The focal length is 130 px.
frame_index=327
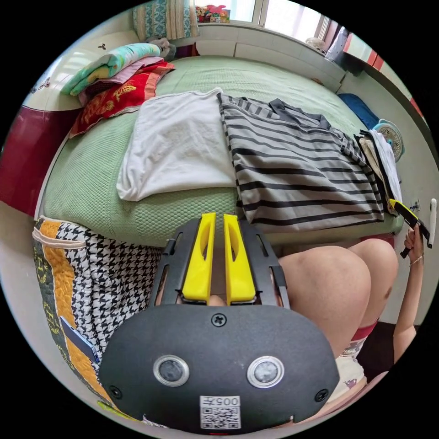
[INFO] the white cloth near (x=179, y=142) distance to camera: 0.24 meters.
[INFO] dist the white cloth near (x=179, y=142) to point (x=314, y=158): 0.34 meters.
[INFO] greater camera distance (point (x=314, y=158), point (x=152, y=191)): Point (x=314, y=158).
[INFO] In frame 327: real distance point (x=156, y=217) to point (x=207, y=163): 0.14 meters.
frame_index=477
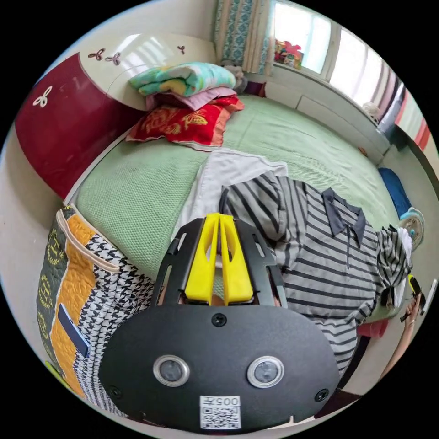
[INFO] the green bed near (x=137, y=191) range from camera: 0.33 meters.
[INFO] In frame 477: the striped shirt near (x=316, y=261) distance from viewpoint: 0.28 meters.
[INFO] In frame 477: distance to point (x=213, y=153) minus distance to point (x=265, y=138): -0.13 meters.
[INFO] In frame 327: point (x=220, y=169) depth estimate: 0.24 meters.
